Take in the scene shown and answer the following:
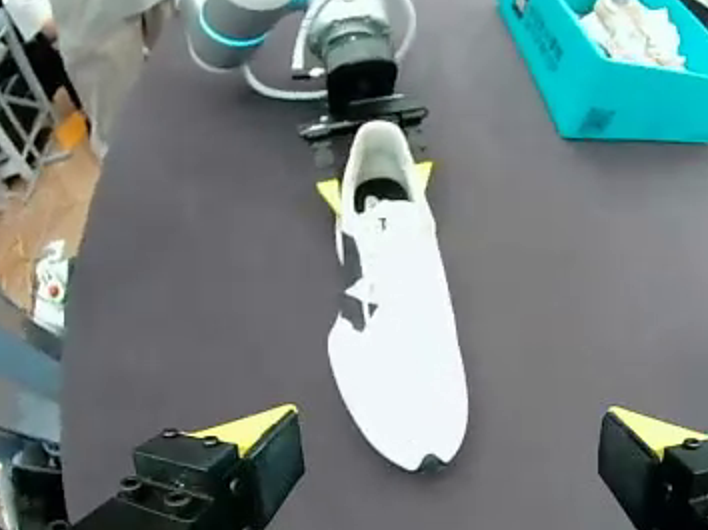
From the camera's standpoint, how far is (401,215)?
33.0 centimetres

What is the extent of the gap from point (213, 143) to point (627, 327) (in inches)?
21.47

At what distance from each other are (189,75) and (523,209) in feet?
1.801

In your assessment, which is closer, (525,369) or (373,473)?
(373,473)

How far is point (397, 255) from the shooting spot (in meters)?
0.326

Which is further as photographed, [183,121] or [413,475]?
[183,121]

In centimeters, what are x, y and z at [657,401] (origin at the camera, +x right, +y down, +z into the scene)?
(29.8, 14.3, 32.9)

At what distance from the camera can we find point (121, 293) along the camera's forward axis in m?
0.433

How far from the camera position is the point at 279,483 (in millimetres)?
95

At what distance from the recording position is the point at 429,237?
1.089ft

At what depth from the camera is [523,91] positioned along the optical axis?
536 mm

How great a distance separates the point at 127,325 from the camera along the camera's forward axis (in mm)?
415

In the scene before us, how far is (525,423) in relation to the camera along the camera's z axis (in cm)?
34.0

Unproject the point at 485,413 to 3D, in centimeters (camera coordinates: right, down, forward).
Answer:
(11.3, 13.5, 34.9)

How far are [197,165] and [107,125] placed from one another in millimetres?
587

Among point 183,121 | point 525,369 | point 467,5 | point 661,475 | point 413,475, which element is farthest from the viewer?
point 467,5

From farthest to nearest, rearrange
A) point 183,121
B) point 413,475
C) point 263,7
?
point 183,121
point 263,7
point 413,475

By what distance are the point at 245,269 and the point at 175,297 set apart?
0.085 m

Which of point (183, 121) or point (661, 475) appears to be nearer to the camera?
point (661, 475)

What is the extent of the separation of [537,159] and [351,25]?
0.911 feet

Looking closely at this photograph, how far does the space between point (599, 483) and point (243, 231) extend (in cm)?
44.5

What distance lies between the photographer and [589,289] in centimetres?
39.3

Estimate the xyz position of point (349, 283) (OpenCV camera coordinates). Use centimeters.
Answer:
(-0.5, 1.6, 38.5)
